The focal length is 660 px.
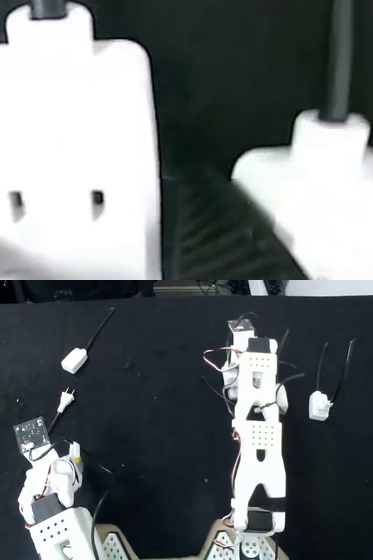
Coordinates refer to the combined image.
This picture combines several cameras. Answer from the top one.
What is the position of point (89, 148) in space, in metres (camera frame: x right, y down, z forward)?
(-0.014, 0.001, 0.092)

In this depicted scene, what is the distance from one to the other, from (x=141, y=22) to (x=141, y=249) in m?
0.04

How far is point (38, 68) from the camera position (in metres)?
0.09

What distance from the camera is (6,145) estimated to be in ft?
0.30

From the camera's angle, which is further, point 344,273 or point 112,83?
point 344,273

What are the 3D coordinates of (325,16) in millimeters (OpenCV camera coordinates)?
(22, -19, 106)

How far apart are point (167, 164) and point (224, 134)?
12 millimetres

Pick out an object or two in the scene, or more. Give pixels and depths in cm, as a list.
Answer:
- socket [60,131]: 9.1 cm

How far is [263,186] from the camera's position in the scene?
10.9 centimetres

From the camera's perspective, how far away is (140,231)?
0.328 feet

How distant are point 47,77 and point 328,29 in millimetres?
46

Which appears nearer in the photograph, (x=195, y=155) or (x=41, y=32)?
(x=41, y=32)

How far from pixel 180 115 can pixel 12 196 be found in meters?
0.03

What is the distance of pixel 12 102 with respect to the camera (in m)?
0.09

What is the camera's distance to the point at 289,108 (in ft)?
0.37

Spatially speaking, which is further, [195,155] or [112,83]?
[195,155]

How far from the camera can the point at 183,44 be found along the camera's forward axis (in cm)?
10.6

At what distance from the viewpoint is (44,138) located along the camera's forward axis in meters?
0.09
